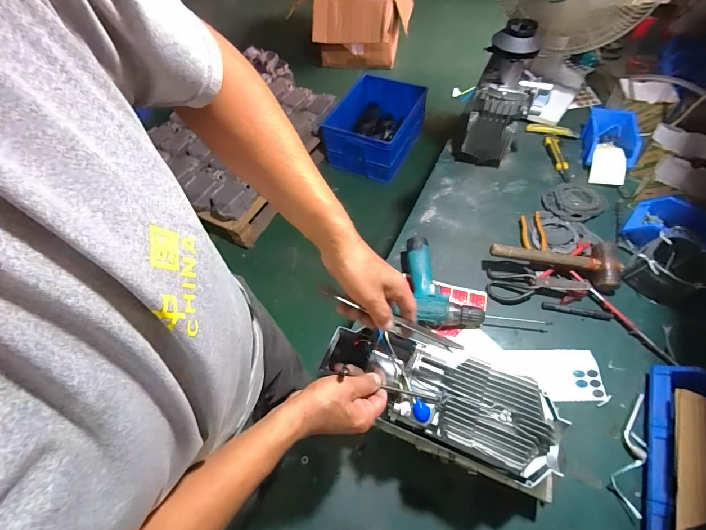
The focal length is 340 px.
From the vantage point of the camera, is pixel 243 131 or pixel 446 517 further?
pixel 446 517

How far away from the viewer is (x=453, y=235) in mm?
848

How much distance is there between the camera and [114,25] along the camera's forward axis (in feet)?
0.65

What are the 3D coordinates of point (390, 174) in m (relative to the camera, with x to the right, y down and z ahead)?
(0.215, -0.507, 1.905)

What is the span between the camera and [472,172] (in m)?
0.96

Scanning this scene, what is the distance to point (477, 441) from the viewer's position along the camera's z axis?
441mm

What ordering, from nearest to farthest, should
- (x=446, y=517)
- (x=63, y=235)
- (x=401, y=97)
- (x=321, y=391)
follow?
(x=63, y=235) → (x=321, y=391) → (x=446, y=517) → (x=401, y=97)

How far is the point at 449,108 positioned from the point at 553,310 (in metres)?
2.05

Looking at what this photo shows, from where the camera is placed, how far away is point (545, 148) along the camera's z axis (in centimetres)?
97.7

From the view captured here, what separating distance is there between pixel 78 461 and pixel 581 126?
1.31 metres

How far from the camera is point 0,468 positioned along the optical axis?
147mm

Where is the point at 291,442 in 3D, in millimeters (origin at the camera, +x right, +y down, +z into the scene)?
(-68, 197, 381)

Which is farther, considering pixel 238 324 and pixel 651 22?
pixel 651 22

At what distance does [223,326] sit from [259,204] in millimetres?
1478

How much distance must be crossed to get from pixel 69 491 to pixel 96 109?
0.19 metres

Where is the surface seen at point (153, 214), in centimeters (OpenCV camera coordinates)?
(-12.2, -3.1, 21.5)

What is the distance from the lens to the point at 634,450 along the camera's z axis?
1.842 feet

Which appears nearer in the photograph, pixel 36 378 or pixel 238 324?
pixel 36 378

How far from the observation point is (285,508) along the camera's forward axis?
57.1 cm

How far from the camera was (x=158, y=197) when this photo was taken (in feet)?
0.73

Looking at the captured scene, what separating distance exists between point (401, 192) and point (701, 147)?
1.17 meters

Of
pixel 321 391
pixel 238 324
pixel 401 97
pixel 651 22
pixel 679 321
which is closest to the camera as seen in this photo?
pixel 238 324

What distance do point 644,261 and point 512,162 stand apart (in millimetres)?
438
